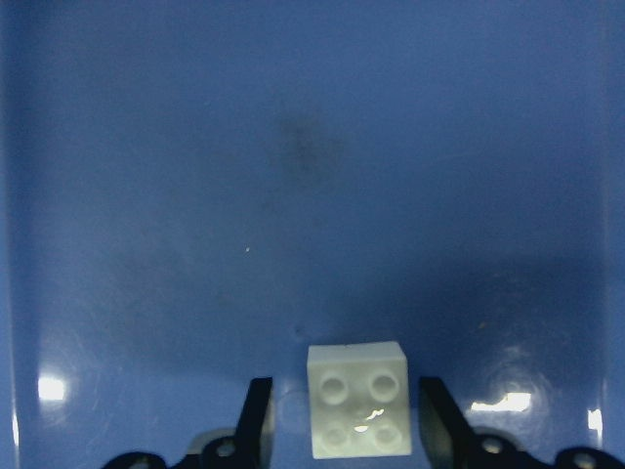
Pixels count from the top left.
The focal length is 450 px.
Question: is the gripper right of the blue tray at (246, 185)
Answer: yes

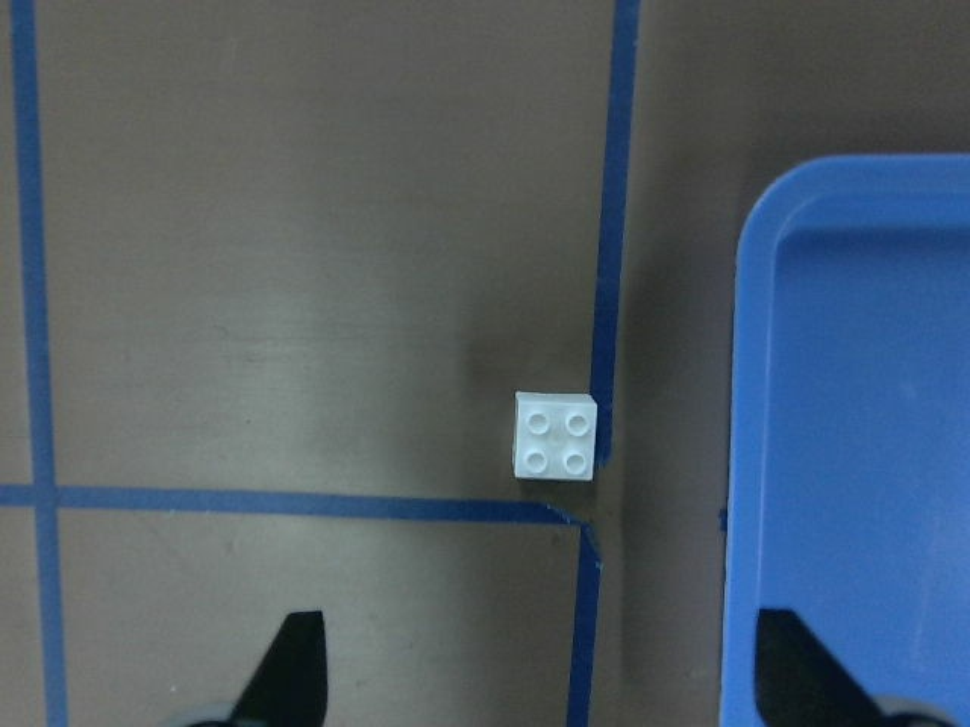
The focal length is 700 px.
Question: is the gripper right of the blue tray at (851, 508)
Answer: no

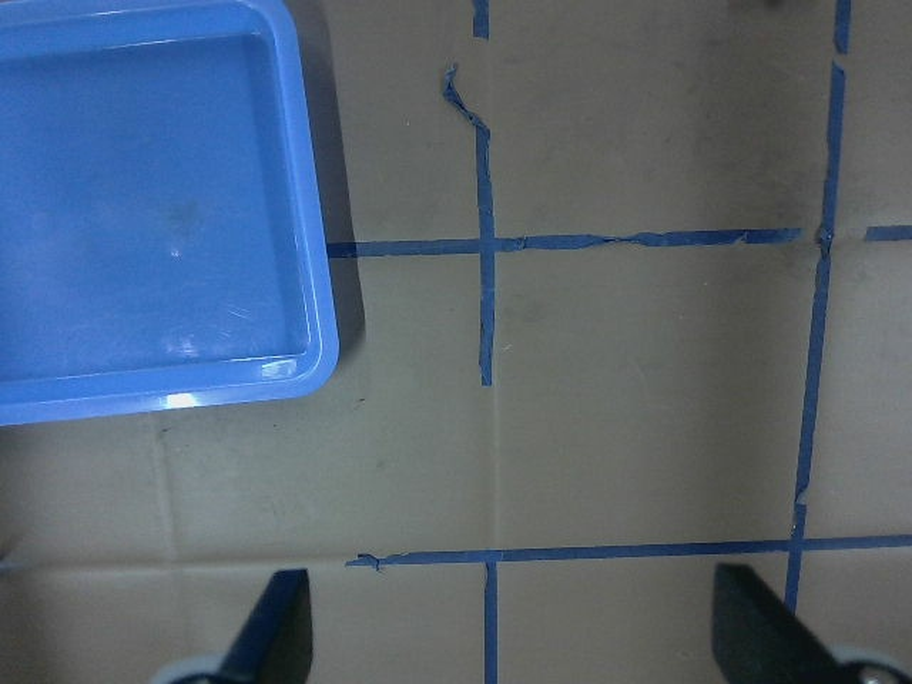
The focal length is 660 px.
Question: is the gripper right of the blue tray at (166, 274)
Answer: yes

